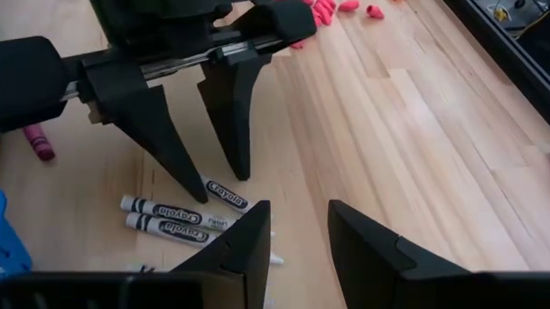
would 10 centimetres of forward travel leave the gripper short of the pink crayon located at (34, 134)
Write 1 for yes and 0 for no.
=> 0
Is the pink crayon located at (34, 134) on the left or right of the gripper as seen in the photo?
=> left
